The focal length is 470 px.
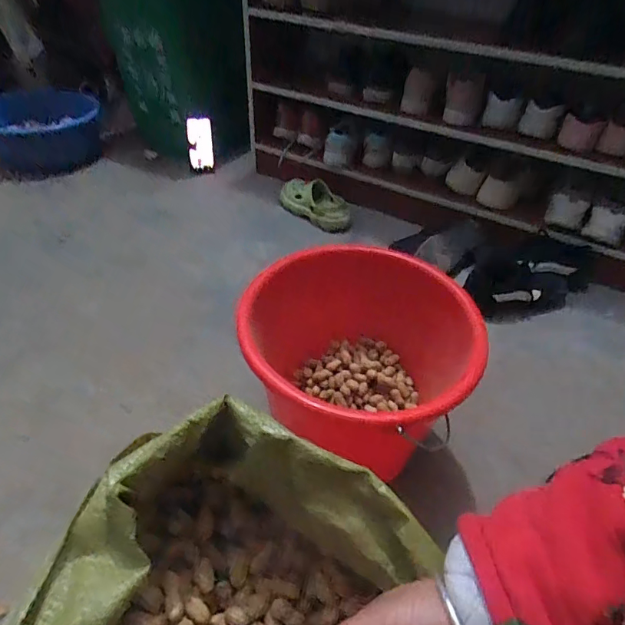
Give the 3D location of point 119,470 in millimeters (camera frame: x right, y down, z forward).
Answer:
(-132, 108, 318)

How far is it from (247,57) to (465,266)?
0.65 m

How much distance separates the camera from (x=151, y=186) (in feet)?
3.81

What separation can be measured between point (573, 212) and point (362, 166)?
465 mm

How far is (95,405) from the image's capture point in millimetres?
753

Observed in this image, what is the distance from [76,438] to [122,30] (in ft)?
2.64

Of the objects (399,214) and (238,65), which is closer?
(238,65)

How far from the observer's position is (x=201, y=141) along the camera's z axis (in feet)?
3.75

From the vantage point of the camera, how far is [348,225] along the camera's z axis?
1145 millimetres

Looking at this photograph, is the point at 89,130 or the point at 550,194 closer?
the point at 550,194

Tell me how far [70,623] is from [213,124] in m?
1.07

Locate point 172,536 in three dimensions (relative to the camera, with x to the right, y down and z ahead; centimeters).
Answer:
(-11.3, 18.1, 37.6)

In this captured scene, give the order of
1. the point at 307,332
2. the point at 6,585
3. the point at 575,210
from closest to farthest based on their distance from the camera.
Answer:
the point at 6,585 → the point at 307,332 → the point at 575,210

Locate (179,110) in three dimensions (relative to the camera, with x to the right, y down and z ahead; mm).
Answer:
(-302, -459, 1058)

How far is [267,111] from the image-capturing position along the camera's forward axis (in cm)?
108.9

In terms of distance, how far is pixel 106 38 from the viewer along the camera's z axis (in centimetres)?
98.6

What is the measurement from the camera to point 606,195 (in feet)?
2.94

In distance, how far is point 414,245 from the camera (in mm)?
1085

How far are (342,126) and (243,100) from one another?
9.31 inches

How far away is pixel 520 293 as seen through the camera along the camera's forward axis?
947 mm

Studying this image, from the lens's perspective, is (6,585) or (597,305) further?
(597,305)

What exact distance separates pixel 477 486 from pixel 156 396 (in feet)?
1.84

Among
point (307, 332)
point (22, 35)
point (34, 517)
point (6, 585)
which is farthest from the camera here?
point (22, 35)
